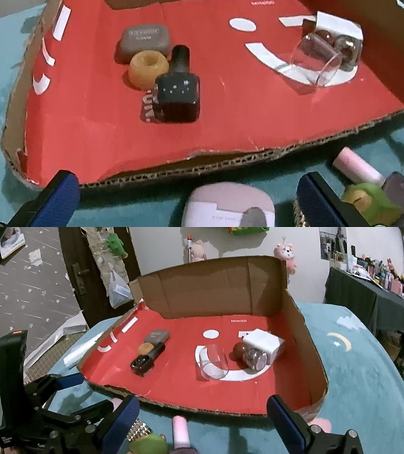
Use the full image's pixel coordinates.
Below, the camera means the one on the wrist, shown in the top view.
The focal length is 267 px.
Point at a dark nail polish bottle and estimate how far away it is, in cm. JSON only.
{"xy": [177, 92], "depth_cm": 19.3}
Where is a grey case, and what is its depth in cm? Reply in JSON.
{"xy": [144, 40], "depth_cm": 24.6}
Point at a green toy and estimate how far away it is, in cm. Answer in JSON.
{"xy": [367, 204], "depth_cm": 11.4}
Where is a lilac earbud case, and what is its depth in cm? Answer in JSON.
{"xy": [228, 221], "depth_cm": 12.3}
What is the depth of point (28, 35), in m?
0.312
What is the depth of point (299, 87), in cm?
22.5
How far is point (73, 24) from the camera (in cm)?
25.4
